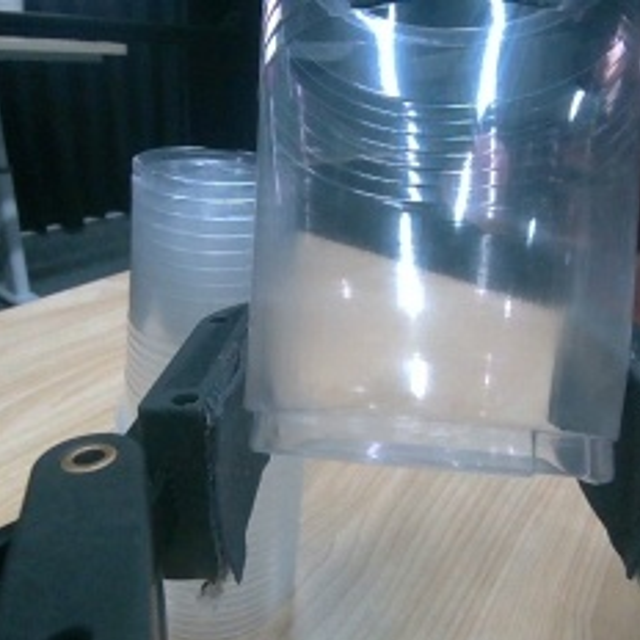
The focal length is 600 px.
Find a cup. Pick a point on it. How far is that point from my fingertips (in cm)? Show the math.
Where the fingertips would meet: at (413, 366), depth ≈ 11.2 cm
Cup: at (453, 108), depth ≈ 7.1 cm
Forward = object depth − fingertip depth = 7.1 − 11.2 = -4.1 cm
Right of the fingertips ≈ 0.1 cm
Down from the fingertips ≈ -3.3 cm
Distance = √(forward² + right² + down²) = √((-4.1)² + 0.1² + (-3.3)²) = 5.3 cm
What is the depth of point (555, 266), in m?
0.073
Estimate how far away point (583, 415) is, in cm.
7.6
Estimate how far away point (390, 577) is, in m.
0.279
